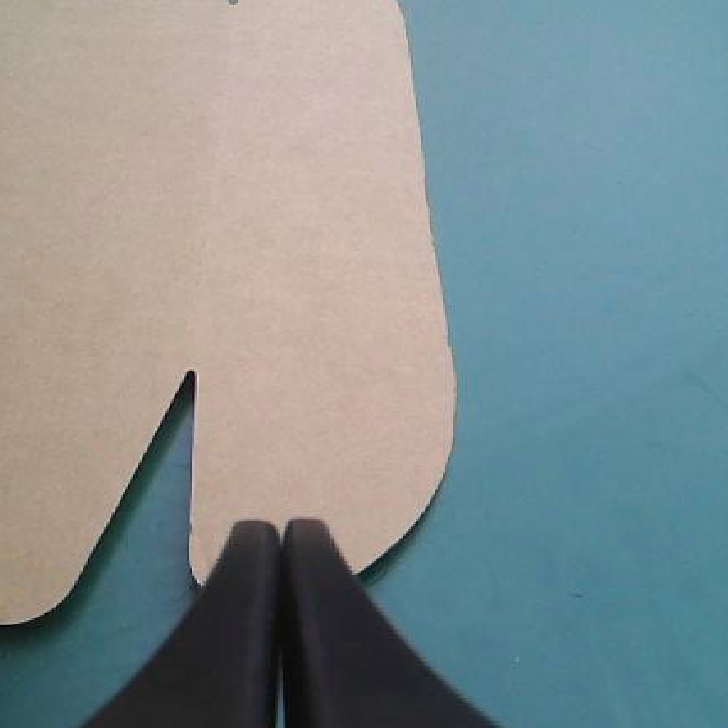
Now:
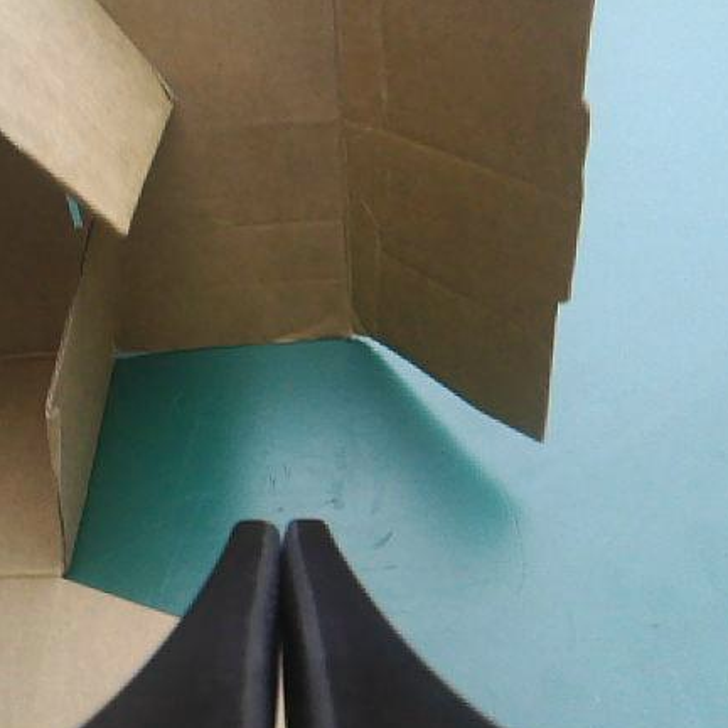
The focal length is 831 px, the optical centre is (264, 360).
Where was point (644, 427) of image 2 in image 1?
[580, 410]
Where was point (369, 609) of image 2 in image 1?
on the gripper
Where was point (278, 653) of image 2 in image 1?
on the gripper
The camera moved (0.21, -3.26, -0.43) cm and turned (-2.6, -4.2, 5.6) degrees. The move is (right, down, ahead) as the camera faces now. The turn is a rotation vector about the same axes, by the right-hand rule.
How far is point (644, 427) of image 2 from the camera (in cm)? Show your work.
Match in image 1: (580, 410)
Lens distortion: small
Without the rotation = (580, 410) rotated by (2.6, 4.2, -5.6) degrees = (653, 338)
Shift in y = 338 - 427 = -89 px
Pixels from centre = 338 - 360 = -22 px
Depth = (focal length * move down - pixels from centre * move ahead) / shift = (831 * (-3.26) - (-22) * (-0.43)) / (-89) = (-2709.06 - 9.46) / (-89) = -2718.52 / (-89) = 30.5 cm
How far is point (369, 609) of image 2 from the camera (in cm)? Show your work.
Match in image 1: it moves with the camera, so can't triangulate
Depth by eye ~ 9.2 cm
